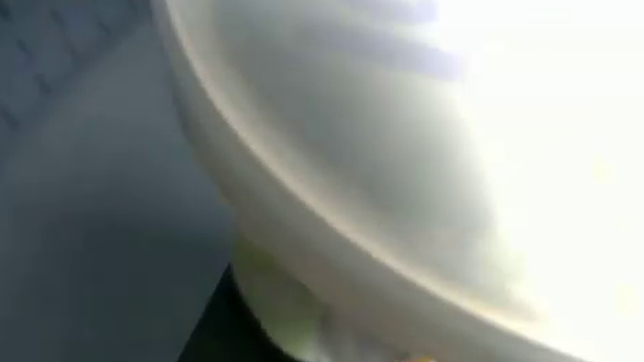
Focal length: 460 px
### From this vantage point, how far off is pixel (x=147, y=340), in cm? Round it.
Around 21 centimetres.

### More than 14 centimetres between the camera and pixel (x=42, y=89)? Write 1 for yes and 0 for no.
1

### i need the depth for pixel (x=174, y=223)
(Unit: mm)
233 millimetres.

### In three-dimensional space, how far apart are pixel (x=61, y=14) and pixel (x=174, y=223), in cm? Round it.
Around 12 centimetres, point to point.

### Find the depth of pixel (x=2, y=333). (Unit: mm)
I'd estimate 201 millimetres.

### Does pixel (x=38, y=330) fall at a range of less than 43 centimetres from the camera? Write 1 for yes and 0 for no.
1

